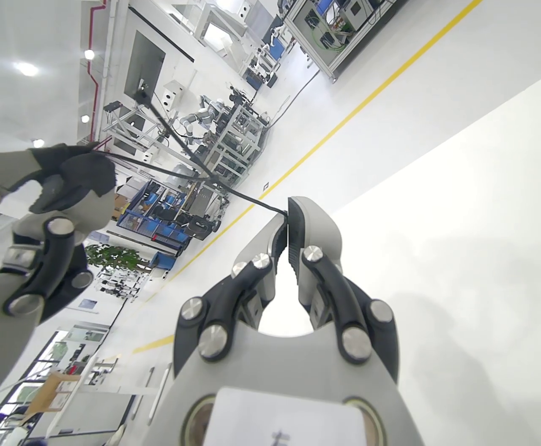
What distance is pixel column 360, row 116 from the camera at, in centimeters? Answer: 170.0 cm
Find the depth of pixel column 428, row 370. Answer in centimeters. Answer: 16.2 cm
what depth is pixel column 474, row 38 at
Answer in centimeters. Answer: 114.1 cm
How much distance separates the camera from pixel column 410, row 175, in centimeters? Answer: 26.5 cm
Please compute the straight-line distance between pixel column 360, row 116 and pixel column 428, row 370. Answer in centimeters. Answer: 190.2 cm
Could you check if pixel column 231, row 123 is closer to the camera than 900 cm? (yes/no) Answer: yes
